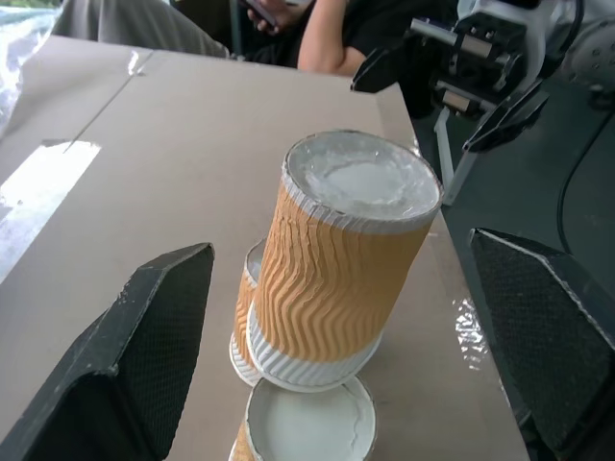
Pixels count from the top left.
Query: Pixel x=95, y=300 to pixel x=286, y=367, how far? Report lengths in centimeters.
Result: 18.8 centimeters.
Query: Pixel x=95, y=300 or pixel x=301, y=284, which one's closer?
Result: Pixel x=301, y=284.
Query: Estimate the true distance between pixel x=301, y=284 and pixel x=30, y=252. Report lengths in centimeters.
Result: 27.0 centimeters.
Query: What is the distance between the camera and pixel x=30, y=252? Report lengths in centimeters.
Result: 29.6 centimeters.
Query: Tell me how far into the scene pixel x=133, y=114 sits, measured from the camera. Report lengths in centimeters.
Result: 45.2 centimeters.
